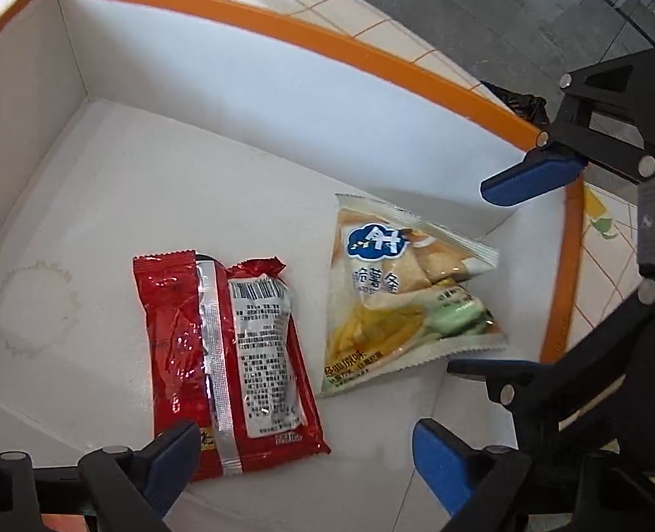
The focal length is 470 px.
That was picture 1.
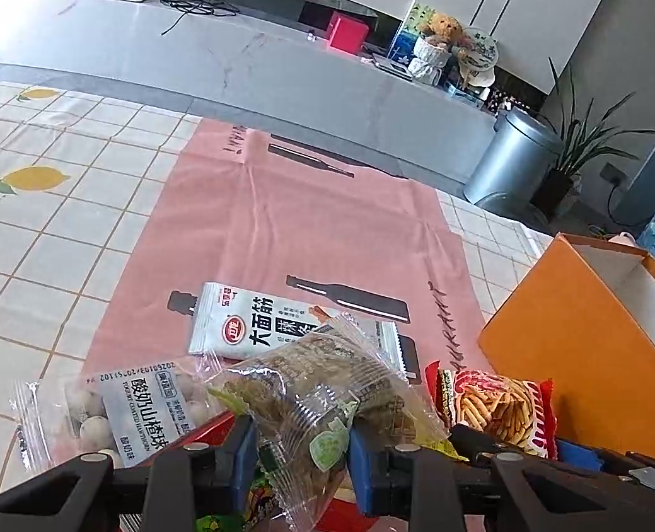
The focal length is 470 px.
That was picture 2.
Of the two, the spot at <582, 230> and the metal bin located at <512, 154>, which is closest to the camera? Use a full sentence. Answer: For the spot at <582, 230> versus the metal bin located at <512, 154>, closer to the camera is the metal bin located at <512, 154>.
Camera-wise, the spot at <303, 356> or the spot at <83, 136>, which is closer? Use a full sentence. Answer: In this photo, of the spot at <303, 356> and the spot at <83, 136>, the one closer to the camera is the spot at <303, 356>.
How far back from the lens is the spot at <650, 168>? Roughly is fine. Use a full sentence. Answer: The estimated depth of the spot at <650, 168> from the camera is 213 centimetres.
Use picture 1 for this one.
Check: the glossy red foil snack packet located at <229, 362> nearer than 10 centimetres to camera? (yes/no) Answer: no
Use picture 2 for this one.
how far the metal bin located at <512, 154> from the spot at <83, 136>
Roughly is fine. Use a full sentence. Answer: The direct distance between the metal bin located at <512, 154> and the spot at <83, 136> works out to 155 centimetres.
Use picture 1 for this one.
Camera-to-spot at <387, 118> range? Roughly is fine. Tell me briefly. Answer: The spot at <387, 118> is at a depth of 24 centimetres.
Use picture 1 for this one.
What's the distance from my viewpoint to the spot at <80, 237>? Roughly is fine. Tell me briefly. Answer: The depth of the spot at <80, 237> is 25 centimetres.
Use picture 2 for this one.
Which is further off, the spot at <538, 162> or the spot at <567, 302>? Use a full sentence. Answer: Of the spot at <538, 162> and the spot at <567, 302>, the more remote from the camera is the spot at <538, 162>.
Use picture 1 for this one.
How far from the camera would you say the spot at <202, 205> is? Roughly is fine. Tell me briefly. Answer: The spot at <202, 205> is at a depth of 27 centimetres.
